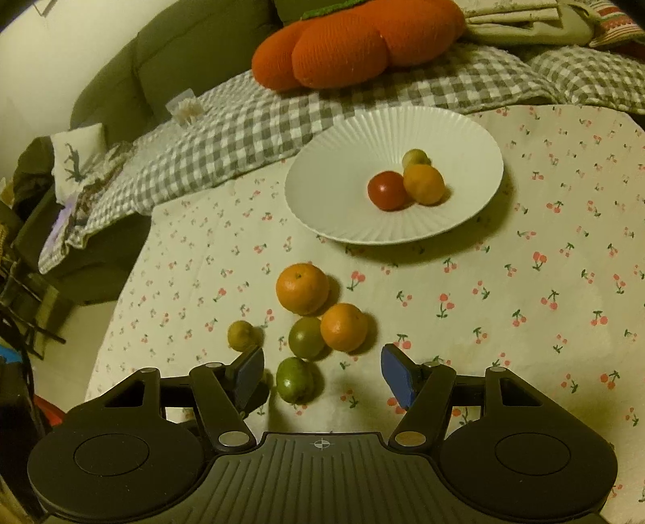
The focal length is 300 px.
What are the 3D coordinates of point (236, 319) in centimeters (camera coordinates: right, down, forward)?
(-8.2, 3.8, 27.5)

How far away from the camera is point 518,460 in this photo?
0.043m

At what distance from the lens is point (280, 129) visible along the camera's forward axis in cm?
38.0

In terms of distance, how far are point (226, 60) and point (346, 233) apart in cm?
83.6

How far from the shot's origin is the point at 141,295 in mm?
367

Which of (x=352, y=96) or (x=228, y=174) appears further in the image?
(x=228, y=174)

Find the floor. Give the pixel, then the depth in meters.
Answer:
[72, 322], 1.139 meters

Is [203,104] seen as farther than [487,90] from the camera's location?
Yes

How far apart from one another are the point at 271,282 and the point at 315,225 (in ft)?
0.245

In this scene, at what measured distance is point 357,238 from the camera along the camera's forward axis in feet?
0.720

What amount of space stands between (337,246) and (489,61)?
359mm

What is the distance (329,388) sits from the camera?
0.661 ft

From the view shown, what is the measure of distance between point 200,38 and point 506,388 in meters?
1.068

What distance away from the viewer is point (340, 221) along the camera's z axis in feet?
0.825

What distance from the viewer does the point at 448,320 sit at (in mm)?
194

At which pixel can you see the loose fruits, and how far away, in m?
(302, 288), 0.224 m

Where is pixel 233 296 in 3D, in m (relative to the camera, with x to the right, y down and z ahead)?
(-0.091, 0.018, 0.293)

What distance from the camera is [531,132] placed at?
0.826 feet

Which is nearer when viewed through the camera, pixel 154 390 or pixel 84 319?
pixel 154 390
